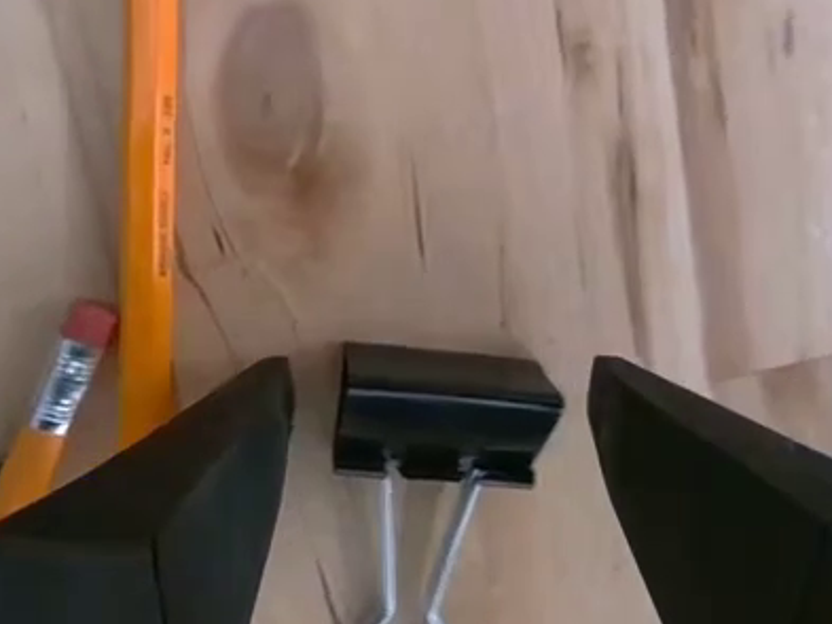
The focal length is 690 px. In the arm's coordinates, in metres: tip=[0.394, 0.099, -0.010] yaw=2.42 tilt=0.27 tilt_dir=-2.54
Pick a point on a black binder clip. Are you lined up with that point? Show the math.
Black binder clip: pixel (449, 413)
Where the gripper would land: (451, 380)
Gap right in the picture: about -0.002 m
Gap up in the picture: about -0.003 m
Picture right, in the arm's axes = (cos(yaw), sin(yaw)) = (cos(2.42), sin(2.42)) = (-0.751, 0.661)
Picture up, in the arm's axes = (-sin(yaw), cos(yaw)) = (-0.661, -0.751)
Move = gap right * picture right + gap up * picture up = -0.002 * (-0.751, 0.661) + (-0.003) * (-0.661, -0.751) = (0.003, 0.001) m
Target = tip + move = (0.394, 0.099) + (0.003, 0.001) = (0.397, 0.100) m
Distance to move = sqrt(0.003^2 + 0.001^2) = 0.003 m
Lined up (within 0.02 m)? 0.003 < 0.02, so yes
